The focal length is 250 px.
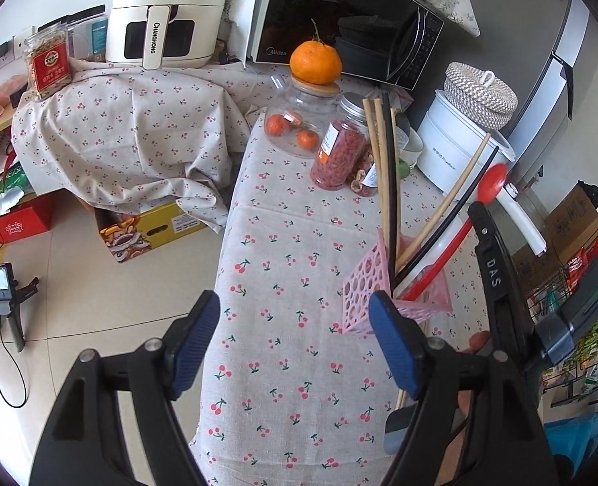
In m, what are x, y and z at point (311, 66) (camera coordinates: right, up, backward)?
(0.019, 0.254, -0.290)

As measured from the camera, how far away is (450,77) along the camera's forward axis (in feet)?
1.05

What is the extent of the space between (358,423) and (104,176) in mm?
578

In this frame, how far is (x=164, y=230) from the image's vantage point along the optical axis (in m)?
0.55

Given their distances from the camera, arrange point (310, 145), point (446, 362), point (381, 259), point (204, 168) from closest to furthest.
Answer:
point (446, 362) → point (381, 259) → point (310, 145) → point (204, 168)

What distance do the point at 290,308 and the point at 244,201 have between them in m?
0.15

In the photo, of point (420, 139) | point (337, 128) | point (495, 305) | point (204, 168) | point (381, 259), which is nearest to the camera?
point (495, 305)

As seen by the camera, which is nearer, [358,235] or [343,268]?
[343,268]

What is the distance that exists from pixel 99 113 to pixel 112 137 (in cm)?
5.5

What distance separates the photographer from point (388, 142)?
0.14 meters

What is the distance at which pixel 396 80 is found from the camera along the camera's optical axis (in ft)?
1.61

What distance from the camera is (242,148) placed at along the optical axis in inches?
20.57

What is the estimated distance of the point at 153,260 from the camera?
55.3 centimetres

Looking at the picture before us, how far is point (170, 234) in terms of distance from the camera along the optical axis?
1.862 ft

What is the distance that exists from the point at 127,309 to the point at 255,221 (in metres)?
0.43

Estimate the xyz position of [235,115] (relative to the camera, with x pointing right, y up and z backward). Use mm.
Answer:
(-128, 256, -438)

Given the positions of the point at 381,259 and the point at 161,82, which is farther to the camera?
the point at 161,82

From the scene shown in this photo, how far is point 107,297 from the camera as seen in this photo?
1.516ft

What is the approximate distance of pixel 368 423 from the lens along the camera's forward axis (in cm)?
20.3

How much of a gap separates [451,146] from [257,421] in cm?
53.8

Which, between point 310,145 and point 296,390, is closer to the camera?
point 296,390

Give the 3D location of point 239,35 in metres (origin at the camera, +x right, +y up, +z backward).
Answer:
(-0.114, 0.402, -0.345)

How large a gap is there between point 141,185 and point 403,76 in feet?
2.21
